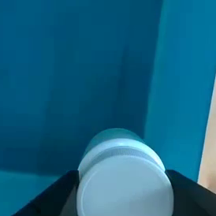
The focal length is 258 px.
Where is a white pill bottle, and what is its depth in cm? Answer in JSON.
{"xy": [126, 199], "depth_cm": 9.3}
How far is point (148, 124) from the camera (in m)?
0.176
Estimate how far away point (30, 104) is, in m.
0.167
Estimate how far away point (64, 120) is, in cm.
17.1
